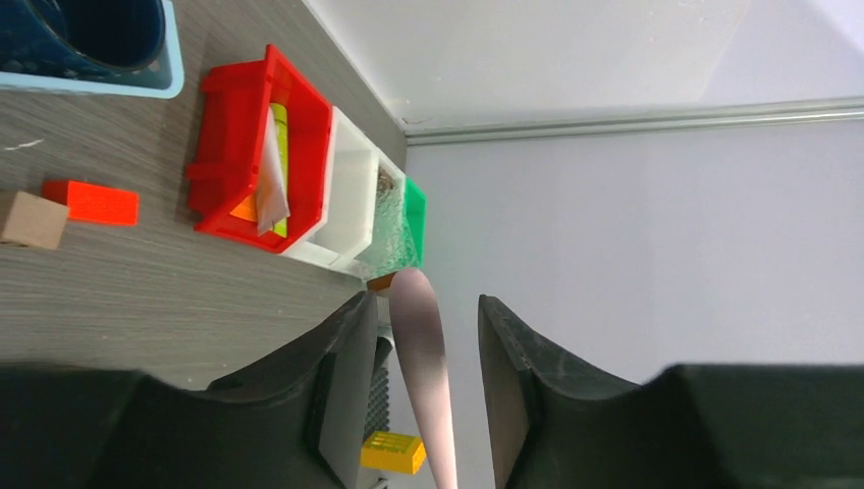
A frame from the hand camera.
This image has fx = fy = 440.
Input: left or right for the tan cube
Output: left
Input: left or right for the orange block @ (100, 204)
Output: left
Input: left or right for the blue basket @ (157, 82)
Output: left
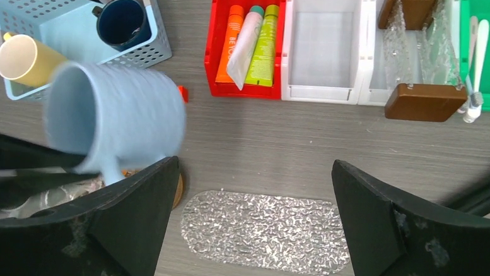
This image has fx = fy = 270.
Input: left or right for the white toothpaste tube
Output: left
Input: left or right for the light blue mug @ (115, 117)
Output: left
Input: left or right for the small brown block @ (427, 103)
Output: right
